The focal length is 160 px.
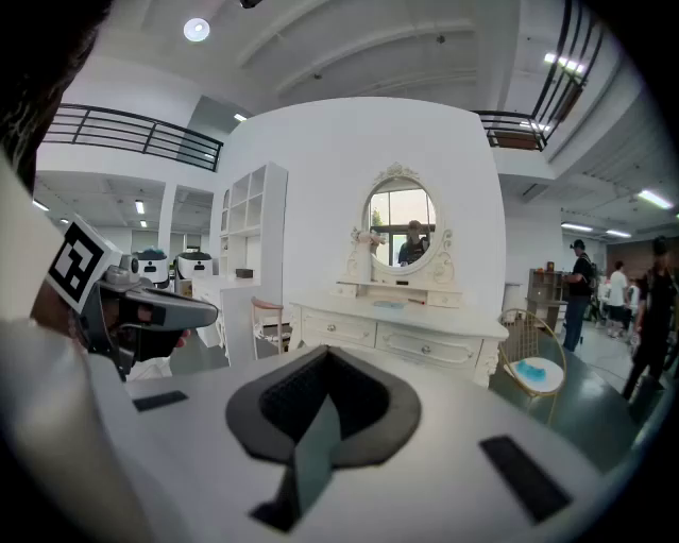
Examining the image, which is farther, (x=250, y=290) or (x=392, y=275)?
(x=250, y=290)

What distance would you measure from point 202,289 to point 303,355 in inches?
65.51

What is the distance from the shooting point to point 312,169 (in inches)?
49.25

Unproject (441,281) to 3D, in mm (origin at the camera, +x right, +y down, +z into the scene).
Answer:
(572, 54, 815)

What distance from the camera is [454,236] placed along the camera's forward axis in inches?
30.64

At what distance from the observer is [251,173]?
1.331 metres

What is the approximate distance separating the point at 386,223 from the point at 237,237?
162.0 centimetres

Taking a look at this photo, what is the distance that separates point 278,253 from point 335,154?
989 millimetres

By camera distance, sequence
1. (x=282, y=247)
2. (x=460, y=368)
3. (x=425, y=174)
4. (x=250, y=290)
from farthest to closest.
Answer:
1. (x=282, y=247)
2. (x=250, y=290)
3. (x=425, y=174)
4. (x=460, y=368)

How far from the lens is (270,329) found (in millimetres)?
1026

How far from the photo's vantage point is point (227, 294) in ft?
3.329

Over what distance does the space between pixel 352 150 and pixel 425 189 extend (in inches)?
25.33

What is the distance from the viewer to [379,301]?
823 millimetres

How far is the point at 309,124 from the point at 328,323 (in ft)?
6.024

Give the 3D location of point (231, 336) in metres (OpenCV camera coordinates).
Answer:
(-0.816, 0.493, 1.025)

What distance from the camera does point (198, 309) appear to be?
141 mm

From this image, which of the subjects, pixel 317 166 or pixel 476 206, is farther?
pixel 317 166

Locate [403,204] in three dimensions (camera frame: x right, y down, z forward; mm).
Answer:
(405, -423, 935)

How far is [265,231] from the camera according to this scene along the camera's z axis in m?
1.268

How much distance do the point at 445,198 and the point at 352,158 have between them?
2.377ft

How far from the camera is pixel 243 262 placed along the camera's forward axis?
174.4cm

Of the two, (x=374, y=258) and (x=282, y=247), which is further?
(x=282, y=247)

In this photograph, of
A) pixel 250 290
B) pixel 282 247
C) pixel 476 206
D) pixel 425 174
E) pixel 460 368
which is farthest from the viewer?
pixel 282 247
